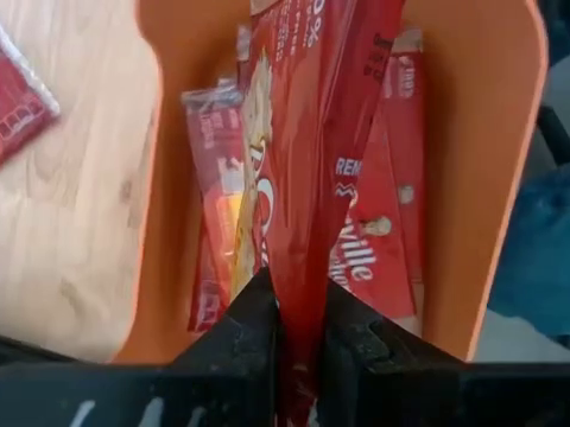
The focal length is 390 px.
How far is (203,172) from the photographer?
234 millimetres

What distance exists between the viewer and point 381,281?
0.22m

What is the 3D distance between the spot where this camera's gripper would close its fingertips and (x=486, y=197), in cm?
13.1

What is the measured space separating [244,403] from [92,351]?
34.4 cm

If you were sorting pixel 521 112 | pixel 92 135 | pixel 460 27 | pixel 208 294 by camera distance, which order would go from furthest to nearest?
pixel 92 135 → pixel 208 294 → pixel 460 27 → pixel 521 112

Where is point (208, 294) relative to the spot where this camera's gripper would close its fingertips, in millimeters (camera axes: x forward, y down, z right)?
(161, 38, -56)

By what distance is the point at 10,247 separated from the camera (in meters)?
0.31

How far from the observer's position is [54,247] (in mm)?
306

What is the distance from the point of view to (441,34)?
213mm

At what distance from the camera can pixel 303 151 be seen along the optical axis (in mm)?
73

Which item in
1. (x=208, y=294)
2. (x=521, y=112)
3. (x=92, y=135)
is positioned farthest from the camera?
(x=92, y=135)

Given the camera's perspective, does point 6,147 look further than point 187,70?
Yes

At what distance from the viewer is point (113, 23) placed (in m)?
0.28

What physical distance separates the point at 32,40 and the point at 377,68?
31.8 cm

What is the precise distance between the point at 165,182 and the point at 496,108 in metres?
0.19

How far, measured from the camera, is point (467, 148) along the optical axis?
0.689 feet

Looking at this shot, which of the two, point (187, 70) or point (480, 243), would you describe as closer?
point (480, 243)

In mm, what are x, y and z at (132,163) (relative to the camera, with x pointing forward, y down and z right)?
(297, -40, -121)

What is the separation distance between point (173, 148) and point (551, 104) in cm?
101.8

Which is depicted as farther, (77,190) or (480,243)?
(77,190)

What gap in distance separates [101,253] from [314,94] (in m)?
0.29

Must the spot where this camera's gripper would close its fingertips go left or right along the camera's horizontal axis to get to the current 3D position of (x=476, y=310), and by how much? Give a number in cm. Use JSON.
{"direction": "right", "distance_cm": 8.9}

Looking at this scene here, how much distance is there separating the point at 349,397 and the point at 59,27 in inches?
13.15

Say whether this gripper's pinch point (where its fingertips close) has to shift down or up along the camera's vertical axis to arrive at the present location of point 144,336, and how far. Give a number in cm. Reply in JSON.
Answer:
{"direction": "down", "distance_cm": 5.8}

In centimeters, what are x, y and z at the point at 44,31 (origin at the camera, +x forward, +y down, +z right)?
(28.2, -14.1, -18.6)

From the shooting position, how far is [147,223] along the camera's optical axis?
0.742 ft

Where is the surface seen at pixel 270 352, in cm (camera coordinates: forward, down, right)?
(6.1, 2.2, -0.2)
